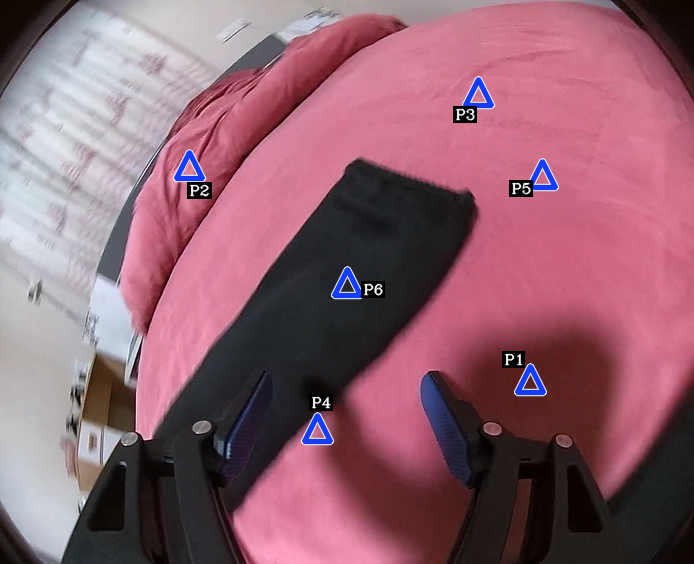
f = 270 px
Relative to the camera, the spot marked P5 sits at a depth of 11 cm.
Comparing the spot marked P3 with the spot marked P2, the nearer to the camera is the spot marked P3.
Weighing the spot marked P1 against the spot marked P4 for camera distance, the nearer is the spot marked P1.
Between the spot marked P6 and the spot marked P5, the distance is 14 cm.
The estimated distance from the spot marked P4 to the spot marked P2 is 93 cm.
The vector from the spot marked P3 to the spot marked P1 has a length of 26 cm.
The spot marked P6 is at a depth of 16 cm.
